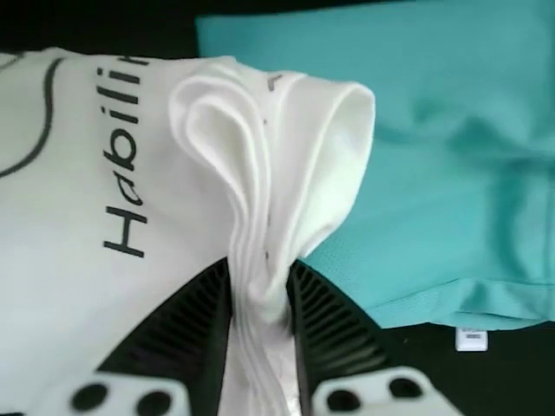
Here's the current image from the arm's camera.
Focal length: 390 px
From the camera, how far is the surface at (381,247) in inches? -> 7.1 in
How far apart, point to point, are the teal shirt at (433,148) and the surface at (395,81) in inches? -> 1.4 in
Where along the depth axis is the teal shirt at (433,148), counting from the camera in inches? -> 6.9 in
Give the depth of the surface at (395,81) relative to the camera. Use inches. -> 6.7 in
